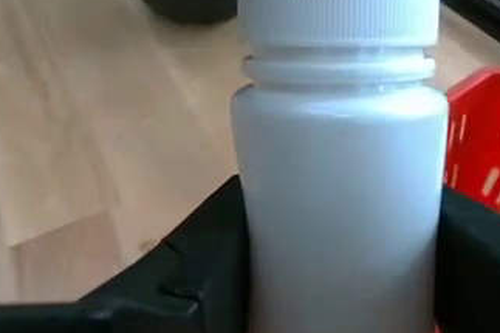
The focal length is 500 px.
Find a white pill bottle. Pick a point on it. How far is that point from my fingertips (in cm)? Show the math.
Where the fingertips would meet: at (345, 193), depth ~ 10.9 cm
White pill bottle: at (342, 154), depth ~ 7.4 cm
Forward = object depth - fingertip depth = 7.4 - 10.9 = -3.5 cm
Right of the fingertips ~ -0.4 cm
Down from the fingertips ~ -1.2 cm
Straight-line distance = sqrt(forward**2 + right**2 + down**2) = sqrt((-3.5)**2 + (-0.4)**2 + (-1.2)**2) = 3.7 cm
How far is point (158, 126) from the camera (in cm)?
24.1
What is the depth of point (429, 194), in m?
0.082
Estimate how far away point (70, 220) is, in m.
0.200
